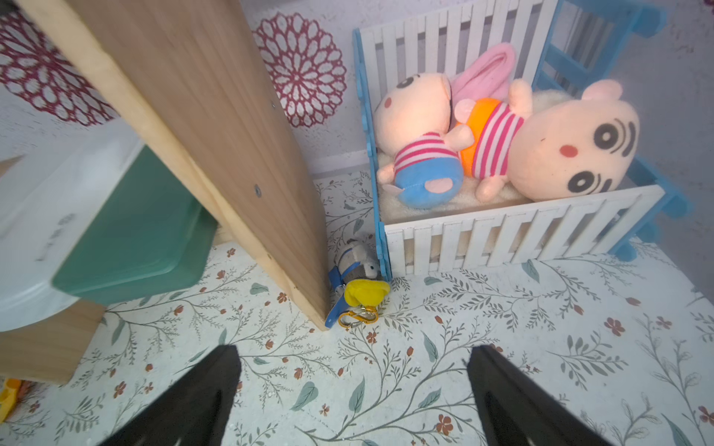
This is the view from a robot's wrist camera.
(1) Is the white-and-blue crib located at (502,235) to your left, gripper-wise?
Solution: no
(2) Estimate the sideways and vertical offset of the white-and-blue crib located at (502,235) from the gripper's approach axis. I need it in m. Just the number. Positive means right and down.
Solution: 0.166, 0.054
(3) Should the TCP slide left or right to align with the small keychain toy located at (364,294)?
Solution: right
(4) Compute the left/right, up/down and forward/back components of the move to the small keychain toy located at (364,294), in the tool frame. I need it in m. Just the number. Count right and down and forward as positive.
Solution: 0.011, 0.124, 0.170
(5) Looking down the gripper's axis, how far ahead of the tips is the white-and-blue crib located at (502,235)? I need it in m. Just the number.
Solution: 0.182
